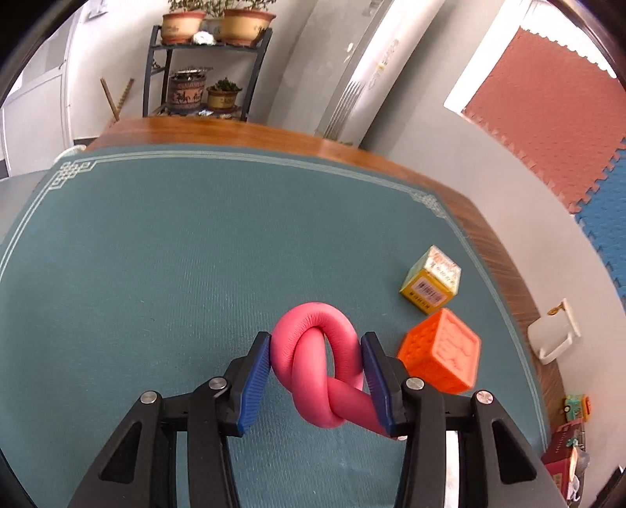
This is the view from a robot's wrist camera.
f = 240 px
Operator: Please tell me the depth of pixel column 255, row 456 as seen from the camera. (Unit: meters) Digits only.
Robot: 0.123
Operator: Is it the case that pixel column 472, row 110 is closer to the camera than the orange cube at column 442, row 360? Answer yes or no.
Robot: no
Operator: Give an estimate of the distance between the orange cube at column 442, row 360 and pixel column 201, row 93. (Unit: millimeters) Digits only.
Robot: 1459
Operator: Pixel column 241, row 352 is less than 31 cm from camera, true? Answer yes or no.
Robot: yes
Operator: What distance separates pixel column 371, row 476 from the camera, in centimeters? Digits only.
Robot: 13.2
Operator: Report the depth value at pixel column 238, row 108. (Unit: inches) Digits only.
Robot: 42.4
